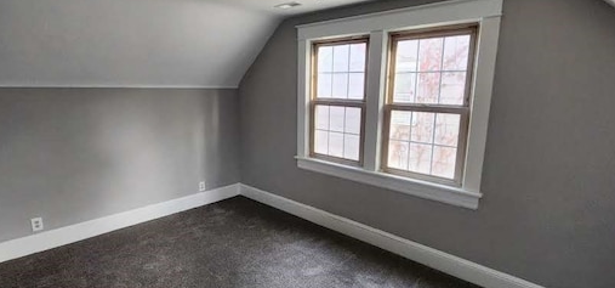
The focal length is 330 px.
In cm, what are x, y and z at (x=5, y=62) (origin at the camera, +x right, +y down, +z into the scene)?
(-229, -62, 245)

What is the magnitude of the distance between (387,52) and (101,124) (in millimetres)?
2806

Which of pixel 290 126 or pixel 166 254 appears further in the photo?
pixel 290 126

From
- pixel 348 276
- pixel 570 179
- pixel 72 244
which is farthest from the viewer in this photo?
pixel 72 244

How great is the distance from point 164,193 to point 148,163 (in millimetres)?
408

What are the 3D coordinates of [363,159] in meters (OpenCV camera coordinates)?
(0.53, 0.15, 3.13)

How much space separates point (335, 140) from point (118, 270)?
227cm

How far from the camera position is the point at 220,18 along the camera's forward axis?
302 centimetres

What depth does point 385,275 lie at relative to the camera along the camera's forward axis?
2.59 meters

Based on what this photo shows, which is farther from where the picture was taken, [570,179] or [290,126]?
[290,126]

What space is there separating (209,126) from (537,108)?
10.9 ft

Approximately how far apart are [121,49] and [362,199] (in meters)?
2.58

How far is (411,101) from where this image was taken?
2.75m

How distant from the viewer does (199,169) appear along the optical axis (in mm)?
4001

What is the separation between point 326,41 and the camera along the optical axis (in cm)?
331

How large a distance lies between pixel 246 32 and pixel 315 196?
190cm

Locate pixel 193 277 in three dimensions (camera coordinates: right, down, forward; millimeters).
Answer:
(-897, 1049, 2529)

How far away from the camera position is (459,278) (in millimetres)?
2557

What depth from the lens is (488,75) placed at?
7.49 feet

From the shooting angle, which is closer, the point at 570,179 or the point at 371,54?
the point at 570,179

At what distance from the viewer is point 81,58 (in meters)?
2.75

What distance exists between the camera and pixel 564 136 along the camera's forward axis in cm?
207

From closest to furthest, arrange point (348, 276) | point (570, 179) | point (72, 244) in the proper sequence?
point (570, 179)
point (348, 276)
point (72, 244)
